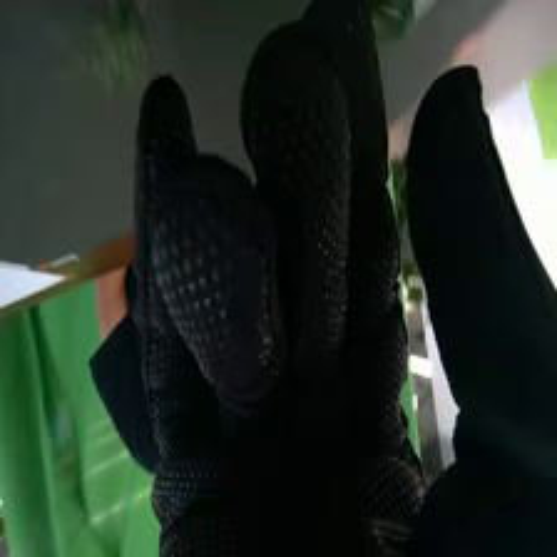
Q1. How far is the spot at column 53, row 220 away from the spot at column 120, row 488 (centimetres)? Digits only.
A1. 125.5

Q2. Could you tell me how far apart the spot at column 46, row 431 and the spot at column 36, row 426 really are (centimetres)? Digits only.
A2. 3.7

Q3. How far would I have to move to get from the spot at column 26, row 369 to the spot at column 108, row 476 in a straight line (centimetres)? Digits only.
A3. 41.4

Q4. Checking: how far is the spot at column 108, row 476 from my camera right now (centimetres)? Digits only.
A4. 121.1

Q5. camera to the spot at column 26, row 369 distance pls
In centimetres, please. Digits only.
A5. 115.7

Q6. Depth to the spot at column 36, row 426, please. In centimetres, please. Digits only.
A6. 114.5

Q7. Is the spot at column 53, row 220 farther from the camera than the spot at column 120, row 488, or is it the other way around?
A7. spot at column 120, row 488

Q8. the depth at the spot at column 70, row 351 (centimetres)? Digits only.
A8. 120.2

